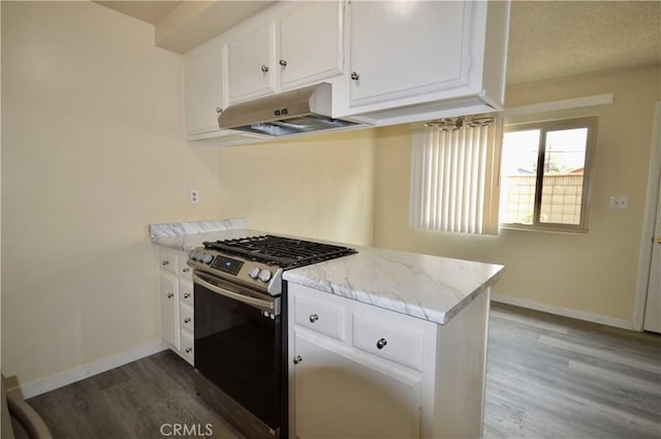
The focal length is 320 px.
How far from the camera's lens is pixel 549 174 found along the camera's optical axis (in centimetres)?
344

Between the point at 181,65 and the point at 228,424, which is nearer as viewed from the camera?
the point at 228,424

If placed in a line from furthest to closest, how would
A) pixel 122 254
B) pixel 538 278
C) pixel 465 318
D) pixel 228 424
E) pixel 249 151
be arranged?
1. pixel 538 278
2. pixel 249 151
3. pixel 122 254
4. pixel 228 424
5. pixel 465 318

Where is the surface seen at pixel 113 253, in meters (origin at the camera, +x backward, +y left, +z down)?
(-2.24, 1.51, 0.24)

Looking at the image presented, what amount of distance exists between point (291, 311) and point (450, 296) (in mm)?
688

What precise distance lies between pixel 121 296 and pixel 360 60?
2.24m

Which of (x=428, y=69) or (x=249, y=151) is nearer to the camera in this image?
(x=428, y=69)

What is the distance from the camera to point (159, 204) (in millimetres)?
2426

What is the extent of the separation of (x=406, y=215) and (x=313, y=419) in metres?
3.44

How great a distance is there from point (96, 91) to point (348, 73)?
1.72 metres

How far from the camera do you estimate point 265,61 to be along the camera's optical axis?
1.87 metres

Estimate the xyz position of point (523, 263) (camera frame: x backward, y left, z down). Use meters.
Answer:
(-3.63, -2.17, 0.50)

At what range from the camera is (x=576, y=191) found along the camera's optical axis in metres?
3.29

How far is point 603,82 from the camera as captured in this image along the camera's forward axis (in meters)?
3.11

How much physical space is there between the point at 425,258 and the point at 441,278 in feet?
1.34

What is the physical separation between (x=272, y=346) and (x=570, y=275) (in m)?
3.35

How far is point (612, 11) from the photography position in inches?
81.5

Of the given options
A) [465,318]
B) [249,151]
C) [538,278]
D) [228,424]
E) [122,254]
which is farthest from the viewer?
[538,278]

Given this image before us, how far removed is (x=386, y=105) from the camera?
4.70ft

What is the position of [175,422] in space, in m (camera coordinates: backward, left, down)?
(-1.77, 0.86, 1.12)

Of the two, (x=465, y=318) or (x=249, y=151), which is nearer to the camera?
(x=465, y=318)

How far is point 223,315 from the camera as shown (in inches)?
67.6

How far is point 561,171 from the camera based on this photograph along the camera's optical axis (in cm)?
337
